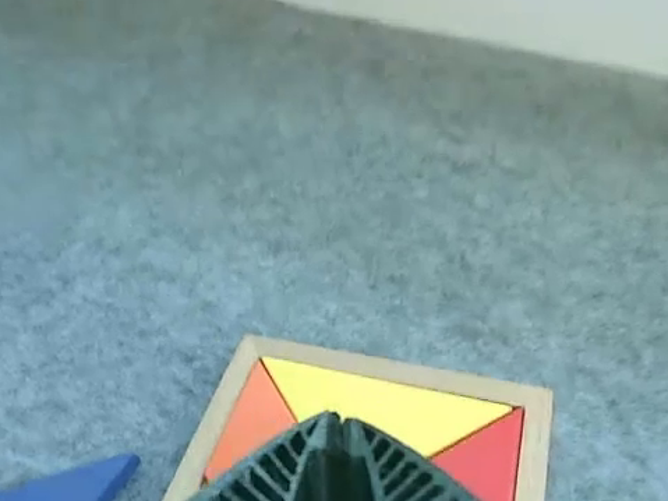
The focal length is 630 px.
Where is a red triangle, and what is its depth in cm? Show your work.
Location: (481, 461)
Endpoints: (434, 457), (516, 466)
Apparent size = sqrt((516 - 434)**2 + (466 - 457)**2) = 82 px
True size ~ 2.7 cm
Depth = focal length * true size / apparent size = 630 * 2.7 / 82 = 20.7 cm
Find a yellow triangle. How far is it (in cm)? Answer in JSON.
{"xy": [428, 419], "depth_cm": 22.4}
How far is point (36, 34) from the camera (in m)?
0.446
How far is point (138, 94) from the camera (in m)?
0.389
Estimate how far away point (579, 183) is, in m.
0.325
